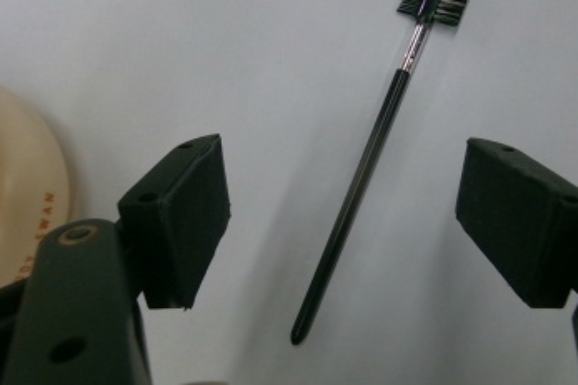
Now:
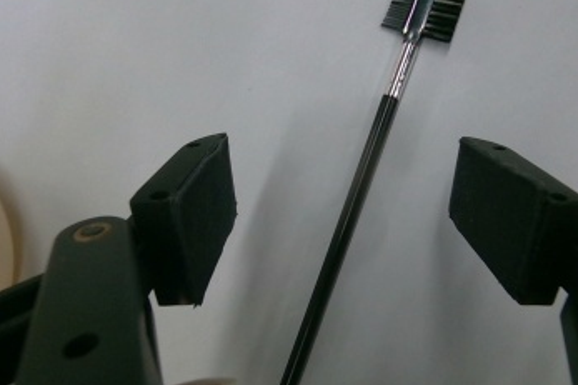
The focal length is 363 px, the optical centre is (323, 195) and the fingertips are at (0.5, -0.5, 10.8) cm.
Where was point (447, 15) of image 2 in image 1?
[456, 3]
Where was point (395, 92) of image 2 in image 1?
[407, 67]
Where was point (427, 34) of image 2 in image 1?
[437, 18]
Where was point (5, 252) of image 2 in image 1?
[63, 192]
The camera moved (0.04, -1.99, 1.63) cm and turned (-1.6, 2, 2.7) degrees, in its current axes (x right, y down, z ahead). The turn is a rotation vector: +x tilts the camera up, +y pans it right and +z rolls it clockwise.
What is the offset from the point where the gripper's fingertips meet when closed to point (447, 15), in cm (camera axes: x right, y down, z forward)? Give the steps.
Same point in image 1: (456, 3)
Lens distortion: small
With the camera's turn undone = (456, 3) rotated by (1.6, -2, -2.7) degrees = (434, -14)
Shift in y = -14 - 15 = -29 px
Pixels from centre = -14 - 195 = -209 px
Depth = (focal length × move down - pixels from centre × move ahead) / shift = (363 × (-1.99) - (-209) × 1.63) / (-29) = (-722.37 - (-340.67)) / (-29) = -381.7 / (-29) = 13.2 cm
Right of the camera = (x - centre x) × depth / focal length = (447 - 323) × 13.2 / 363 = 4.5 cm
Down from the camera = (y - centre y) × depth / focal length = (15 - 195) × 13.2 / 363 = -6.5 cm
From the fingertips = (right, down, depth) - fingertips = (4.5, -6.5, 13.2) - (0.5, -0.5, 10.8) = (4.0, -6.0, 2.4) cm
Between the fingers? no
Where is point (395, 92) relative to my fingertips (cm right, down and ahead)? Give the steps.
Same point in image 1: (407, 67)
Lens distortion: small
With the camera's turn undone = (407, 67) rotated by (1.6, -2, -2.7) degrees = (388, 53)
Shift in y = 53 - 92 = -39 px
Pixels from centre = 53 - 195 = -142 px
Depth = (focal length × move down - pixels from centre × move ahead) / shift = (363 × (-1.99) - (-142) × 1.63) / (-39) = (-722.37 - (-231.46)) / (-39) = -490.91 / (-39) = 12.6 cm
Right of the camera = (x - centre x) × depth / focal length = (395 - 323) × 12.6 / 363 = 2.5 cm
Down from the camera = (y - centre y) × depth / focal length = (92 - 195) × 12.6 / 363 = -3.6 cm
From the fingertips = (right, down, depth) - fingertips = (2.5, -3.6, 12.6) - (0.5, -0.5, 10.8) = (2.0, -3.1, 1.8) cm
Between the fingers? no
